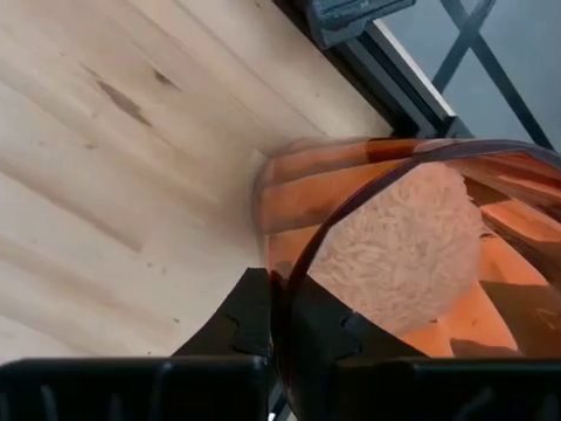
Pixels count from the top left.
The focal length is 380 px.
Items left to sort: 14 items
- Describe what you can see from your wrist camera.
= An orange, see-through container with a dark rim sits on a light wooden surface, and a pale pinkish, shaggy-textured item is inside it. My black gripper fingers are at the bottom of the view, close to the rim. In the upper right there is a dark frame beside a grey area crossed by dark lines.
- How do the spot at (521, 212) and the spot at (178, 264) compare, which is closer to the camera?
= spot at (521, 212)
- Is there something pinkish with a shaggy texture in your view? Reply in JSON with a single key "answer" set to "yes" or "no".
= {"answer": "yes"}
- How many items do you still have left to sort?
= I have 14 items left to sort.
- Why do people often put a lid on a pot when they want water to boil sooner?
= The lid traps heat and steam, so the water warms up faster.
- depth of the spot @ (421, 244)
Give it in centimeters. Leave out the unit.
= 15.1
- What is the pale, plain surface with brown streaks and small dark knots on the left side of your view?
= It is a light wooden surface, such as a tabletop.
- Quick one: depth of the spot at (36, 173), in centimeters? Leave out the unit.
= 14.3
